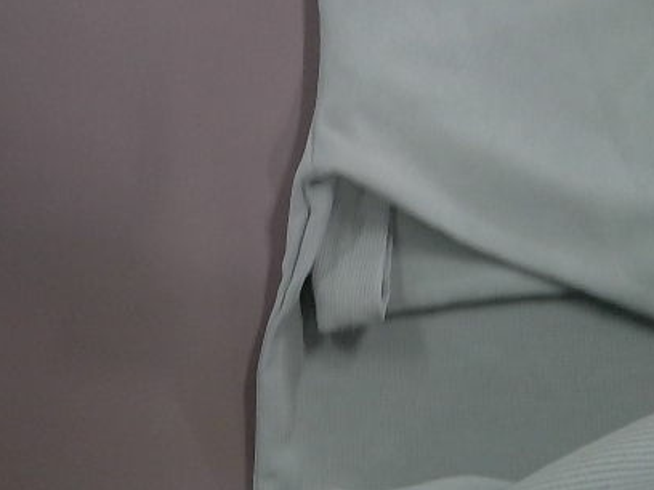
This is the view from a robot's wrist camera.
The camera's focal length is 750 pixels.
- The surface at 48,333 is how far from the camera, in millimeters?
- roughly 346 mm
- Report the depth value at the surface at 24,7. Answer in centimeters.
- roughly 36.7 cm
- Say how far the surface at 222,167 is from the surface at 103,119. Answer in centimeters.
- roughly 6.4 cm
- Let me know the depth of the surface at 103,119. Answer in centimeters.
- roughly 36.2 cm
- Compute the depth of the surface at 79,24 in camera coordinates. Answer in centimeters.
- roughly 36.7 cm
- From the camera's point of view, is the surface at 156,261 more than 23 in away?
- no
